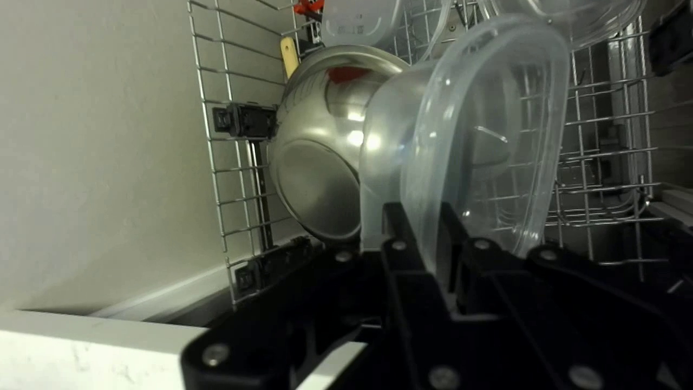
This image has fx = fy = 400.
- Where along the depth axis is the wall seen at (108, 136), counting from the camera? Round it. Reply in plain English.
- Close to 19 inches.
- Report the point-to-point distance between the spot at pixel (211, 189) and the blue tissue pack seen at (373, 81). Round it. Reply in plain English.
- No blue tissue pack in view, so I can't say.
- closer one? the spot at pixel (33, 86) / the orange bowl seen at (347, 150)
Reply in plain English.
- I can't tell, because I don't see any orange bowl.
